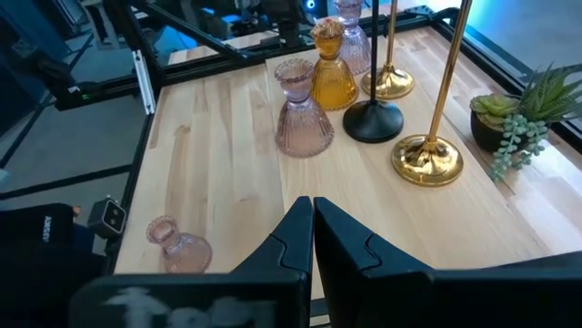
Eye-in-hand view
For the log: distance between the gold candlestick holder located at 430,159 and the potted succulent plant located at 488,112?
The distance from the gold candlestick holder located at 430,159 to the potted succulent plant located at 488,112 is 9 inches.

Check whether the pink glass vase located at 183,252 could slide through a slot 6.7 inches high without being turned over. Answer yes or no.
Yes

